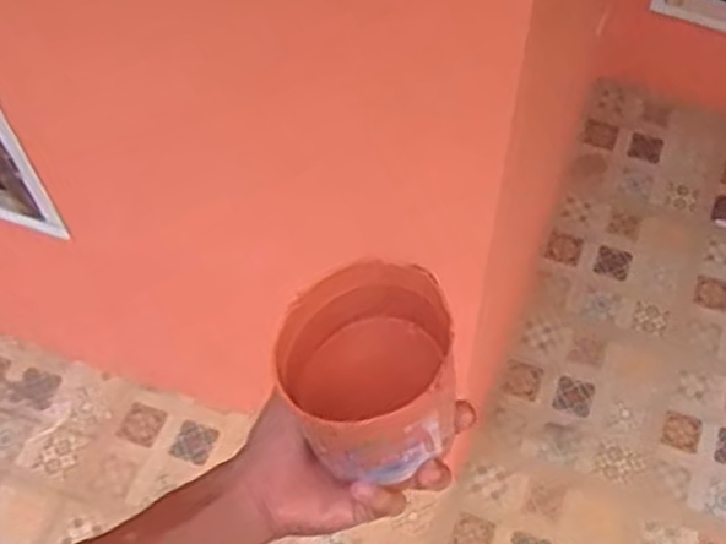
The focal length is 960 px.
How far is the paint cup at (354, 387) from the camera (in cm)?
50.6
